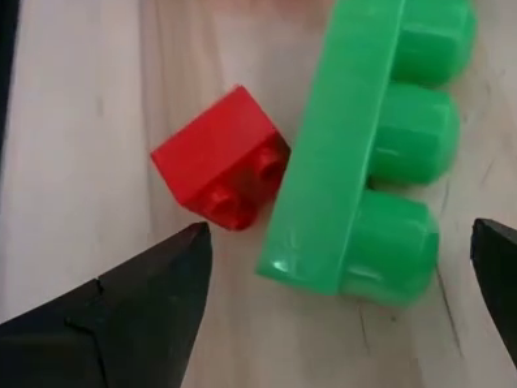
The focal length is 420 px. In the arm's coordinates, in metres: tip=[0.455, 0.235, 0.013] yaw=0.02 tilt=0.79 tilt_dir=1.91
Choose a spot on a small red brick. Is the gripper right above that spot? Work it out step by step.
Small red brick: at (219, 156)
Going straight down, the gripper lands at: (352, 243)
Offset right in the image ≈ -0.031 m
Offset up in the image ≈ 0.022 m
Image right, in the arm's axes = (cos(yaw), sin(yaw)) = (cos(0.02), sin(0.02)) = (1.000, 0.020)
Image up, in the arm's axes = (-sin(yaw), cos(yaw)) = (-0.020, 1.000)
Move = offset right × image right + offset up × image up = -0.031 × (1.000, 0.020) + 0.022 × (-0.020, 1.000) = (-0.031, 0.021) m
Target = tip + move = (0.455, 0.235) + (-0.031, 0.021) = (0.424, 0.256) m
Length of the move = √((-0.031)² + 0.021²) = 0.037 m
Lined up (within 0.02 m)? 0.037 ≥ 0.02, so no
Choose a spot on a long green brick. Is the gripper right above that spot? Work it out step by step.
Long green brick: at (373, 125)
Going straight down, the gripper lands at: (352, 243)
Offset right in the image ≈ 0.010 m
Offset up in the image ≈ 0.026 m
Image right, in the arm's axes = (cos(yaw), sin(yaw)) = (cos(0.02), sin(0.02)) = (1.000, 0.020)
Image up, in the arm's axes = (-sin(yaw), cos(yaw)) = (-0.020, 1.000)
Move = offset right × image right + offset up × image up = 0.010 × (1.000, 0.020) + 0.026 × (-0.020, 1.000) = (0.009, 0.026) m
Target = tip + move = (0.455, 0.235) + (0.009, 0.026) = (0.464, 0.261) m
Length of the move = √(0.009² + 0.026²) = 0.028 m
Lined up (within 0.02 m)? 0.028 ≥ 0.02, so no
